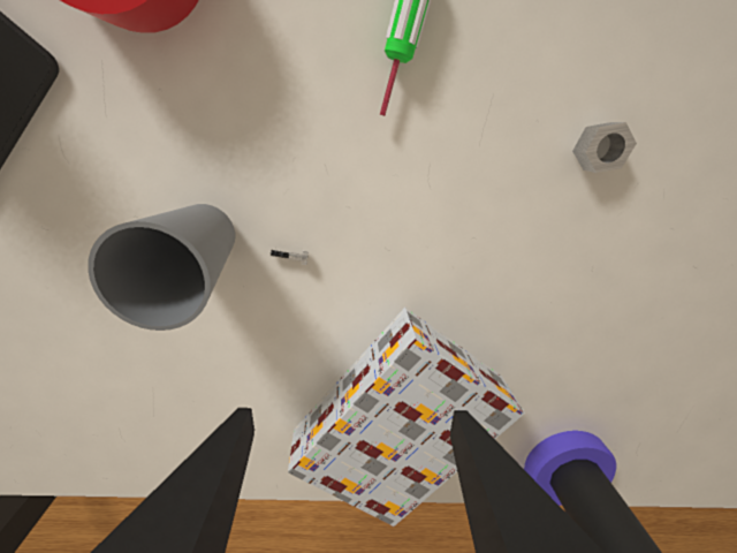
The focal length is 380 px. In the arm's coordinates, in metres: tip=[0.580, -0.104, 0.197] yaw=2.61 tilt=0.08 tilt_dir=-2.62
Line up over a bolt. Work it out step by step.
Bolt: pixel (290, 256)
Spot straight below the gripper: (345, 246)
Error right in the image: about -0.044 m
Error up in the image: about -0.006 m
Image right, in the arm's axes = (cos(yaw), sin(yaw)) = (cos(2.61), sin(2.61)) = (-0.862, 0.507)
Image up, in the arm's axes = (-sin(yaw), cos(yaw)) = (-0.507, -0.862)
Move = error right * image right + error up * image up = -0.044 * (-0.862, 0.507) + (-0.006) * (-0.507, -0.862) = (0.041, -0.017) m
New position = tip + move = (0.580, -0.104) + (0.041, -0.017) = (0.621, -0.121) m
Distance to move = sqrt(0.041^2 + (-0.017)^2) = 0.044 m
Already lined up (within 0.02 m)? 0.044 >= 0.02, so no
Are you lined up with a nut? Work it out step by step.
Nut: pixel (614, 152)
Spot straight below the gripper: (345, 246)
Error right in the image: about 0.202 m
Error up in the image: about 0.076 m
Image right, in the arm's axes = (cos(yaw), sin(yaw)) = (cos(2.61), sin(2.61)) = (-0.862, 0.507)
Image up, in the arm's axes = (-sin(yaw), cos(yaw)) = (-0.507, -0.862)
Move = error right * image right + error up * image up = 0.202 * (-0.862, 0.507) + 0.076 * (-0.507, -0.862) = (-0.213, 0.037) m
New position = tip + move = (0.580, -0.104) + (-0.213, 0.037) = (0.367, -0.067) m
Distance to move = sqrt((-0.213)^2 + 0.037^2) = 0.216 m
Lined up (within 0.02 m)? 0.216 >= 0.02, so no
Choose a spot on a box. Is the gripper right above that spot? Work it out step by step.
Box: pixel (397, 419)
Spot straight below the gripper: (345, 246)
Error right in the image: about 0.044 m
Error up in the image: about -0.136 m
Image right, in the arm's axes = (cos(yaw), sin(yaw)) = (cos(2.61), sin(2.61)) = (-0.862, 0.507)
Image up, in the arm's axes = (-sin(yaw), cos(yaw)) = (-0.507, -0.862)
Move = error right * image right + error up * image up = 0.044 * (-0.862, 0.507) + (-0.136) * (-0.507, -0.862) = (0.031, 0.140) m
New position = tip + move = (0.580, -0.104) + (0.031, 0.140) = (0.611, 0.036) m
Distance to move = sqrt(0.031^2 + 0.140^2) = 0.143 m
Lined up (within 0.02 m)? 0.143 >= 0.02, so no
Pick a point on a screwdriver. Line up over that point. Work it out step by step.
Screwdriver: pixel (403, 37)
Spot straight below the gripper: (345, 246)
Error right in the image: about 0.037 m
Error up in the image: about 0.145 m
Image right, in the arm's axes = (cos(yaw), sin(yaw)) = (cos(2.61), sin(2.61)) = (-0.862, 0.507)
Image up, in the arm's axes = (-sin(yaw), cos(yaw)) = (-0.507, -0.862)
Move = error right * image right + error up * image up = 0.037 * (-0.862, 0.507) + 0.145 * (-0.507, -0.862) = (-0.105, -0.106) m
New position = tip + move = (0.580, -0.104) + (-0.105, -0.106) = (0.475, -0.210) m
Distance to move = sqrt((-0.105)^2 + (-0.106)^2) = 0.149 m
Already lined up (within 0.02 m)? 0.149 >= 0.02, so no
